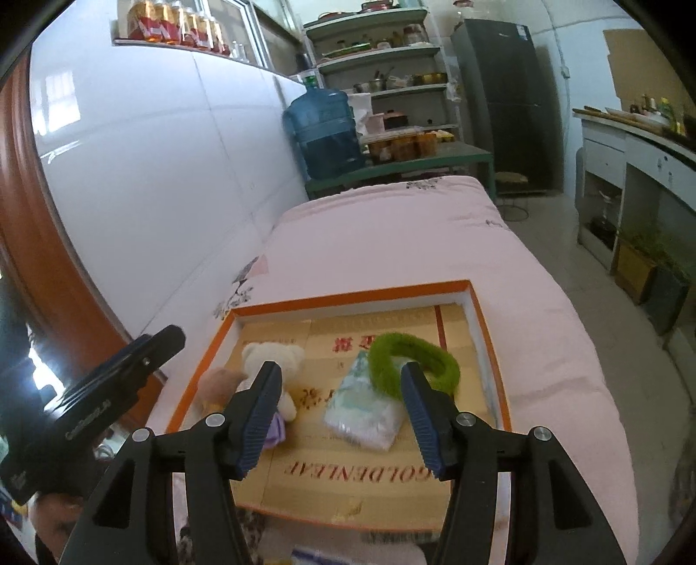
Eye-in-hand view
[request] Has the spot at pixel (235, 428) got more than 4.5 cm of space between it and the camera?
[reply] Yes.
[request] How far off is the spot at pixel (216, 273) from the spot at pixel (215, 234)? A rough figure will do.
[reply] Approx. 8 cm.
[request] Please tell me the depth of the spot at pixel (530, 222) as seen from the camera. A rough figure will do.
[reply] Approx. 138 cm.
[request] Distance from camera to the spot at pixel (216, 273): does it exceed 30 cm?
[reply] Yes.
